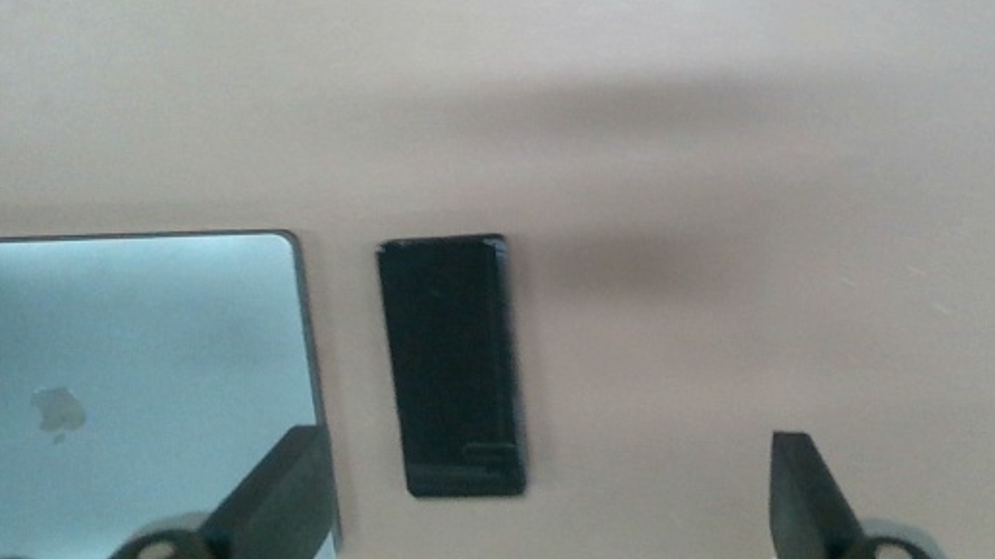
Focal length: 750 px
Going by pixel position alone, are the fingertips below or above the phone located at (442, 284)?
below

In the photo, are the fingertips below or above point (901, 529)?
above

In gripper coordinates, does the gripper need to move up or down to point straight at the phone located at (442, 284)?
down

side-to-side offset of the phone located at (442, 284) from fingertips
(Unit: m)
0.079 m to the left

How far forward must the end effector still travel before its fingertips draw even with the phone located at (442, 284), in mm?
about 251 mm

